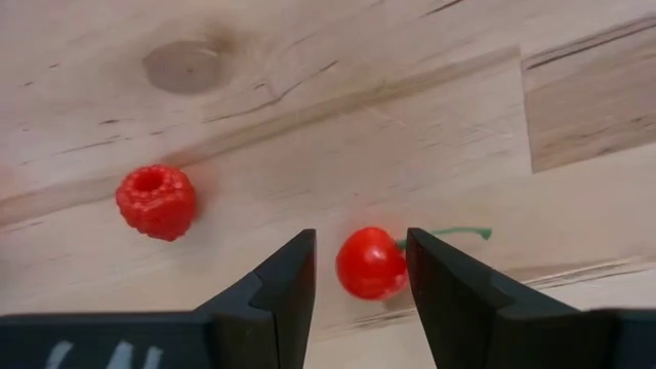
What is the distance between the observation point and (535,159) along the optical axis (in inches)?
4.49

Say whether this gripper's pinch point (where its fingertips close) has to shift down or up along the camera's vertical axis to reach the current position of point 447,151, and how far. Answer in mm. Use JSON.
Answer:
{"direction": "up", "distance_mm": 30}

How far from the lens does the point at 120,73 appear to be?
0.11 m

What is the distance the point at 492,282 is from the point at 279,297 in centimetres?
4.3

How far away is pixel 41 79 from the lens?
10.8 centimetres

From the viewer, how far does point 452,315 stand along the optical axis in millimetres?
74

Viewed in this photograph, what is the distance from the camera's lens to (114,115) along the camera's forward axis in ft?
0.37

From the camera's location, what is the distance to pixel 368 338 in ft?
0.47

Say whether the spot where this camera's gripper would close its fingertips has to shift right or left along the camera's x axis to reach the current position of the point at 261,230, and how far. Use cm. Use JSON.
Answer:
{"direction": "left", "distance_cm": 3.8}

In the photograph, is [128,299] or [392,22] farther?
[128,299]

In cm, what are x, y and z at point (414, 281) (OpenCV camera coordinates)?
(2.3, 2.8, 9.6)

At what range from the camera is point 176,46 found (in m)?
0.10

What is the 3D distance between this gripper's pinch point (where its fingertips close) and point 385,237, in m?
0.01

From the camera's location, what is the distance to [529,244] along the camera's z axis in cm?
12.5

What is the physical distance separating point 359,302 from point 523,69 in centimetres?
10.3

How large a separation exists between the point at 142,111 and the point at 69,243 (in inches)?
2.57

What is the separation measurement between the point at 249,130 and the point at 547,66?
3.87 inches

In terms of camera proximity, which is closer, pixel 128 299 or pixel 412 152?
pixel 412 152

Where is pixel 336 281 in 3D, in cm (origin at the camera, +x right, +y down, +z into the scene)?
(0.1, 3.8, 13.3)

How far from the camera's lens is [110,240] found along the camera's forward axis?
129mm

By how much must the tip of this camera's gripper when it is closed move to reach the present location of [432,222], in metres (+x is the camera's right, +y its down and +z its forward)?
(0.025, -0.005, 0.014)

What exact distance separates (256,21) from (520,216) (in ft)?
0.37

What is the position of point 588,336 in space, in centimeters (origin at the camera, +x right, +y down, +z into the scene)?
(3.0, 1.8, 3.9)

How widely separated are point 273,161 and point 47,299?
0.386 ft
